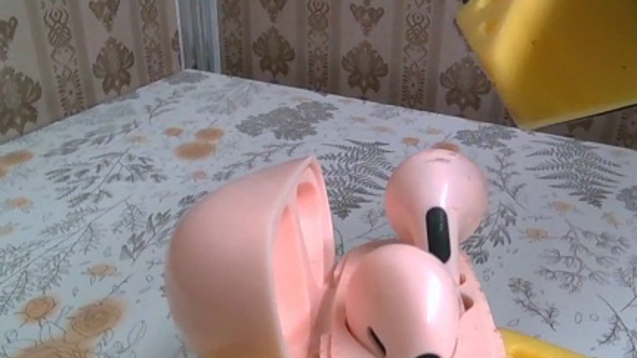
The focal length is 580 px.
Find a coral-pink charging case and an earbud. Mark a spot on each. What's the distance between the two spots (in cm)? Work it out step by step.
Coral-pink charging case: pixel (257, 287), depth ≈ 5.4 cm
Earbud: pixel (402, 308), depth ≈ 5.8 cm
Difference in the image plane ≈ 1.4 cm
Depth difference = 5.8 - 5.4 = 0.4 cm
Distance = √(difference in the image plane² + depth difference²) = √(1.4² + 0.4²) = 1.5 cm
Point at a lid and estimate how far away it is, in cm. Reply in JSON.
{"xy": [251, 256], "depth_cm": 5.5}
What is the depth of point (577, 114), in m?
0.113
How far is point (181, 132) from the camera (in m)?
0.609
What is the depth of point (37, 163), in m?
0.527
